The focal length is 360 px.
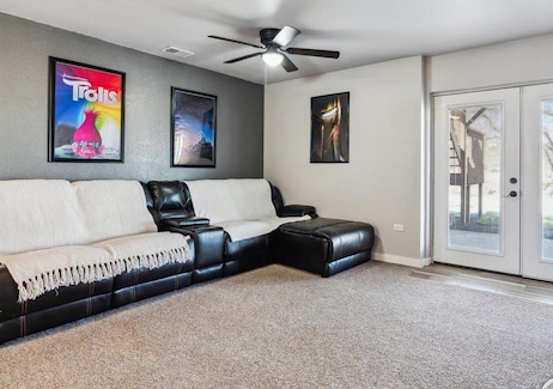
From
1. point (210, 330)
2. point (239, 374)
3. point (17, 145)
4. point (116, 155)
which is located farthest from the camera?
point (116, 155)

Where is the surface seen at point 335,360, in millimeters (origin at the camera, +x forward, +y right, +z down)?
(2230, 367, 1009)

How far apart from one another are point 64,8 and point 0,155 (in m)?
1.45

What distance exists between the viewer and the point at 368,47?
4.05 m

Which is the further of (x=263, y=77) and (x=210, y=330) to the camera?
(x=263, y=77)

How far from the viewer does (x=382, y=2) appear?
294cm

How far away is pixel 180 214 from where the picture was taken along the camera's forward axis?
4.40 metres

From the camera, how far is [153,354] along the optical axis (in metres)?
2.37

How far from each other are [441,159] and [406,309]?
217 cm

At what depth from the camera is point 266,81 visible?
5860 millimetres

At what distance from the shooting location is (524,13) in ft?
9.90

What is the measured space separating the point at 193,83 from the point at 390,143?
279cm

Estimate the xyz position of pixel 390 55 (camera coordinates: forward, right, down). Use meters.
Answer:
(4.32, 1.41, -1.71)

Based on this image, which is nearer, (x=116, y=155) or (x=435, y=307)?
(x=435, y=307)

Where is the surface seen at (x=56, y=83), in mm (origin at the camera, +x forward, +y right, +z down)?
(3806, -2191, -1124)

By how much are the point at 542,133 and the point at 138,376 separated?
4187 mm

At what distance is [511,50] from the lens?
368 centimetres

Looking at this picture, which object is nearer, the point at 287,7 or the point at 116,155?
the point at 287,7

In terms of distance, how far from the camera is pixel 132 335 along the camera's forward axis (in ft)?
8.72

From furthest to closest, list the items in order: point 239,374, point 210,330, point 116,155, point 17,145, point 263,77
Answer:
point 263,77, point 116,155, point 17,145, point 210,330, point 239,374

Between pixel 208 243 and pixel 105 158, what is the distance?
1.57 meters

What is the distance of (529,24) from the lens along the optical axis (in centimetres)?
324

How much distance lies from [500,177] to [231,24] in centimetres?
332
